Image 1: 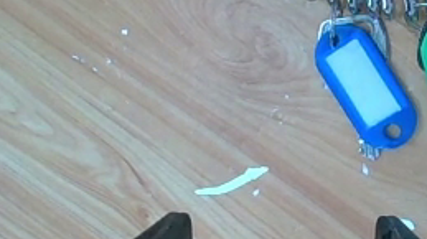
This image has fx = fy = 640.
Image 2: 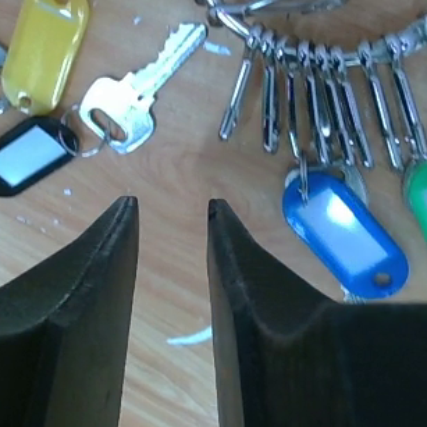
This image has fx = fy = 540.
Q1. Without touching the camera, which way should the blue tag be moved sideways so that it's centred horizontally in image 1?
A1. Left.

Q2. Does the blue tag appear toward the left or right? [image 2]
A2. Right.

